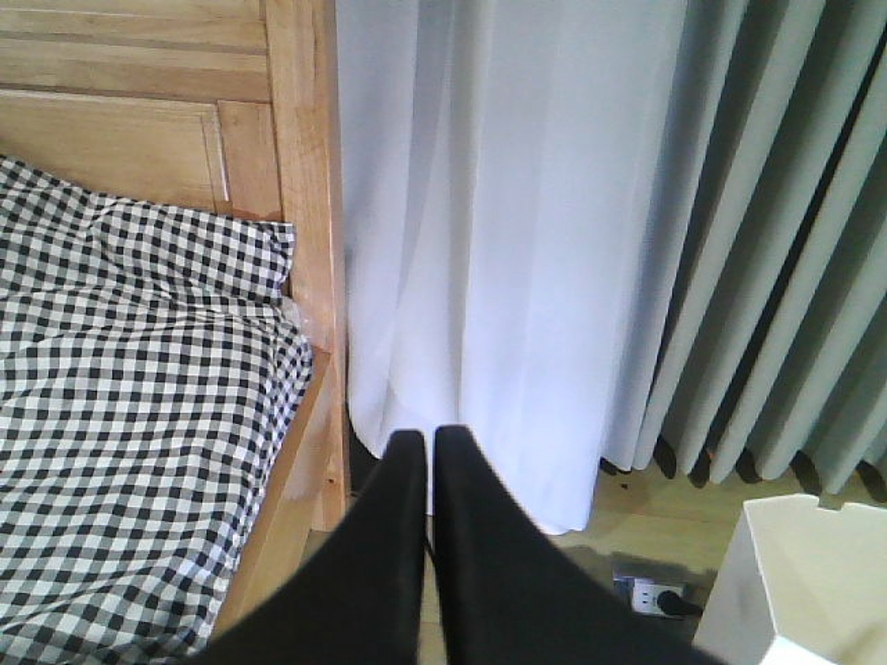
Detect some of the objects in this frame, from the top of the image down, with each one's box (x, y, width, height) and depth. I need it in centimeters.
- wooden bed frame: [0, 0, 349, 635], 79.1 cm
- white curtain: [337, 0, 488, 532], 90.6 cm
- black white checkered bedding: [0, 158, 310, 506], 69.5 cm

